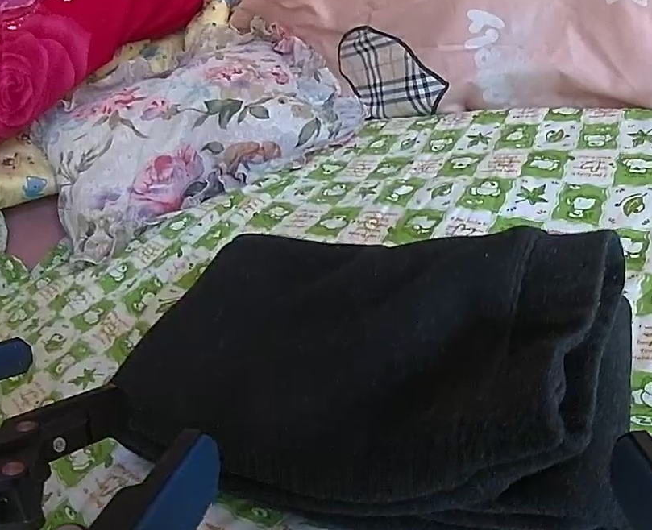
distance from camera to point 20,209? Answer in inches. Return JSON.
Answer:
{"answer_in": 22.8}
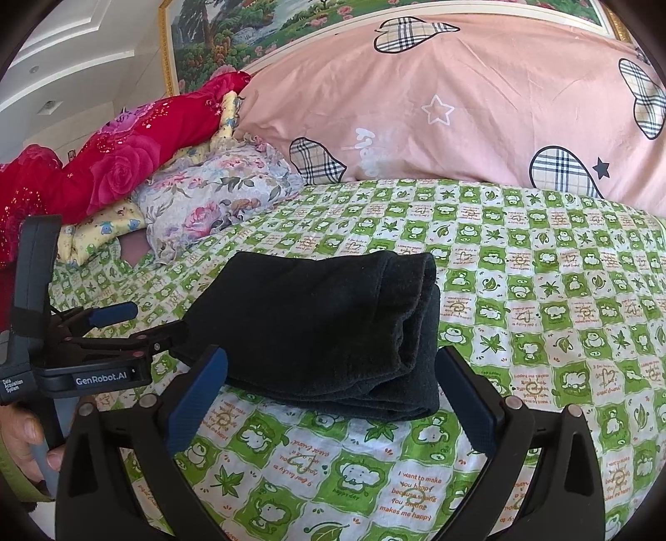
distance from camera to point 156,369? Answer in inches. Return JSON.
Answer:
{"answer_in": 9.2}
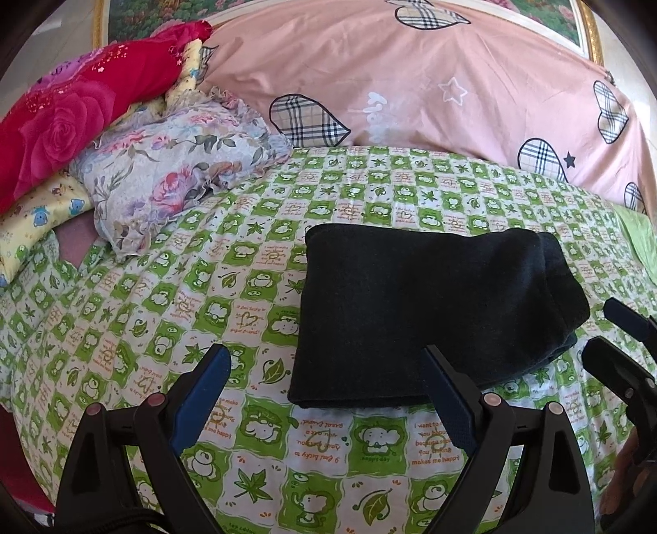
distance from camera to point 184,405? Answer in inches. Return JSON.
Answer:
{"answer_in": 2.6}
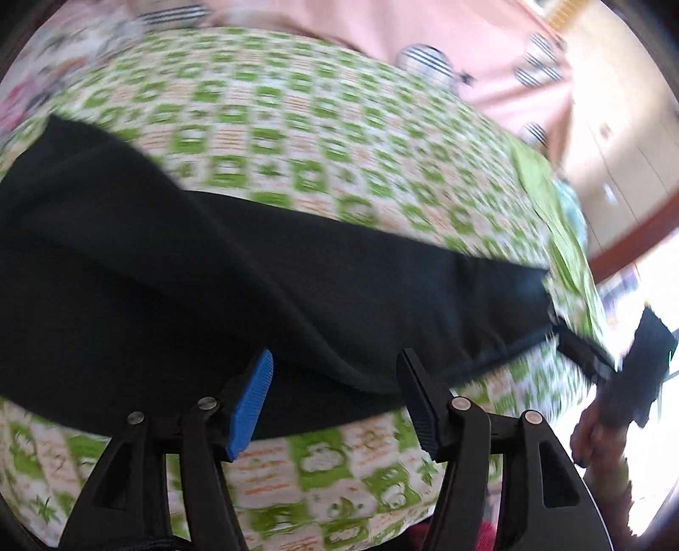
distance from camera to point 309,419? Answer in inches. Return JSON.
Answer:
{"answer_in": 6.0}
